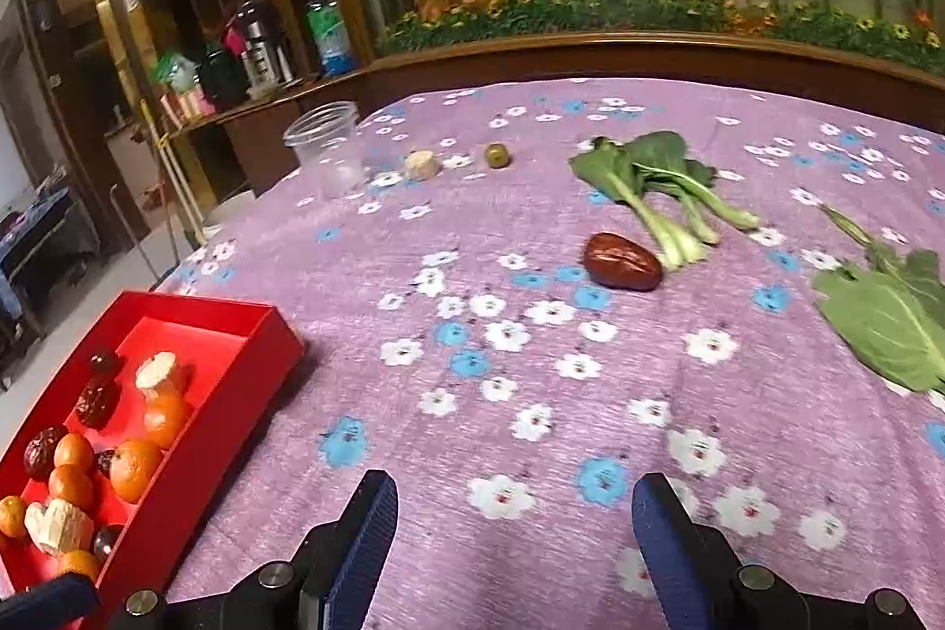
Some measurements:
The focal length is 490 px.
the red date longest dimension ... 4.8 centimetres
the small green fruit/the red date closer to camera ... the red date
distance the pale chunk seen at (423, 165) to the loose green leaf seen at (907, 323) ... 41.2 centimetres
